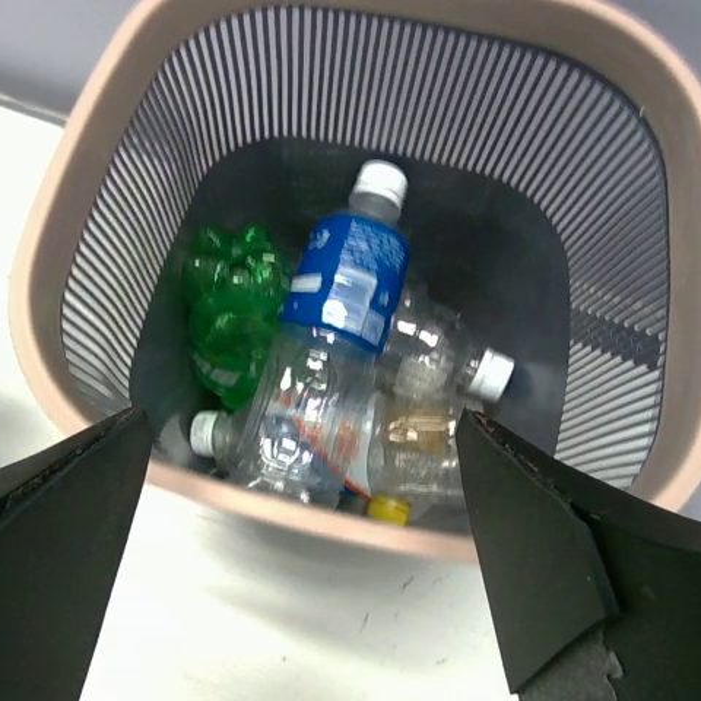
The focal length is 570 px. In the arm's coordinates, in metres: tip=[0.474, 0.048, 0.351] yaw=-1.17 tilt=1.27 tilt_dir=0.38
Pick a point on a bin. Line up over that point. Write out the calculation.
Bin: at (549, 130)
Going straight down, the gripper lands at: (302, 536)
Offset right in the picture ≈ 0.124 m
Offset up in the picture ≈ 0.180 m
Picture right, in the arm's axes = (cos(yaw), sin(yaw)) = (cos(-1.17), sin(-1.17)) = (0.390, -0.921)
Picture up, in the arm's axes = (-sin(yaw), cos(yaw)) = (0.921, 0.390)
Move = offset right × picture right + offset up × picture up = 0.124 × (0.390, -0.921) + 0.180 × (0.921, 0.390) = (0.214, -0.044) m
Goal = tip + move = (0.474, 0.048) + (0.214, -0.044) = (0.688, 0.004) m
Length of the move = √(0.214² + (-0.044)²) = 0.218 m
Already lined up (within 0.02 m)? 0.218 ≥ 0.02, so no
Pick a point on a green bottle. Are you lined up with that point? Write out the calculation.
Green bottle: at (237, 278)
Going straight down, the gripper lands at: (302, 536)
Offset right in the picture ≈ -0.040 m
Offset up in the picture ≈ 0.124 m
Picture right, in the arm's axes = (cos(yaw), sin(yaw)) = (cos(-1.17), sin(-1.17)) = (0.390, -0.921)
Picture up, in the arm's axes = (-sin(yaw), cos(yaw)) = (0.921, 0.390)
Move = offset right × picture right + offset up × picture up = -0.040 × (0.390, -0.921) + 0.124 × (0.921, 0.390) = (0.099, 0.085) m
Goal = tip + move = (0.474, 0.048) + (0.099, 0.085) = (0.573, 0.133) m
Length of the move = √(0.099² + 0.085²) = 0.130 m
Lined up (within 0.02 m)? 0.130 ≥ 0.02, so no
